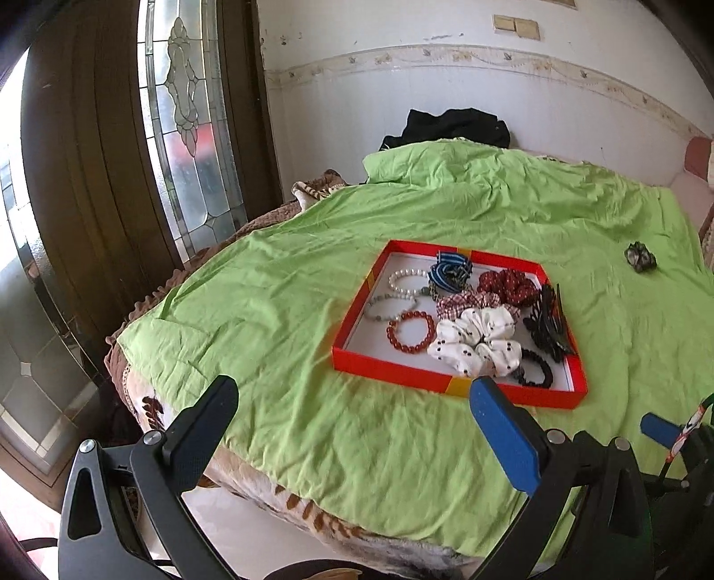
Quick sanity check: pixel (319, 65) more than 2000 millimetres out from the camera?
=> no
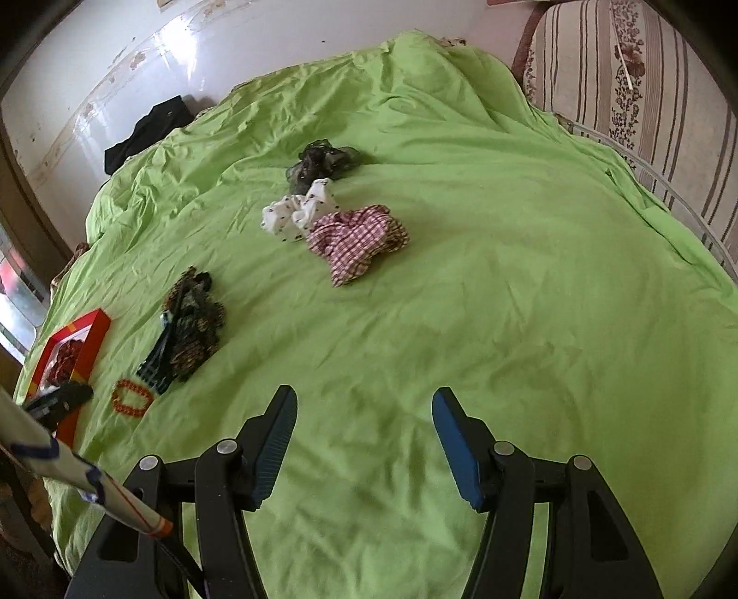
Quick sanity check: pixel (516, 265) more than 100 millimetres out from the camera?
=> yes
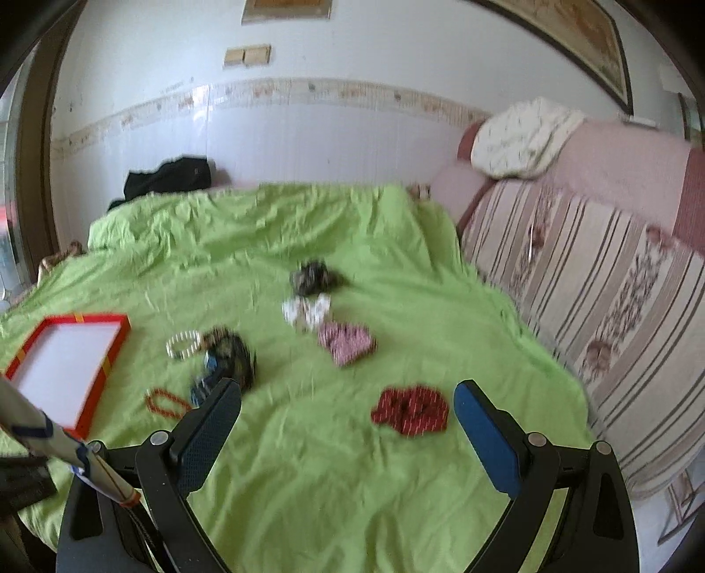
Quick sanity check: pixel (487, 204) more than 1100 millimetres out from the camera?
=> no
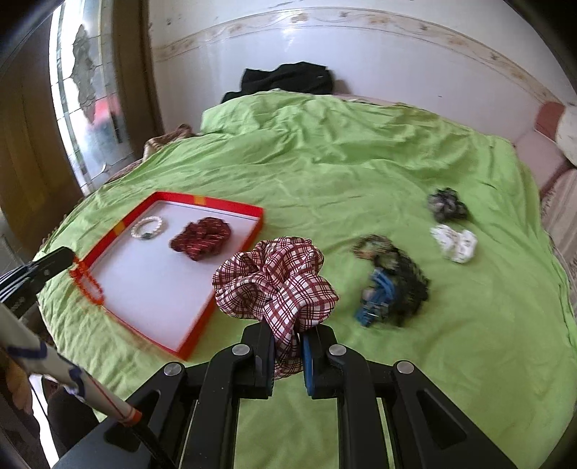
Quick sanity check: pixel (424, 257) more than 100 millimetres out from the camera?
=> yes
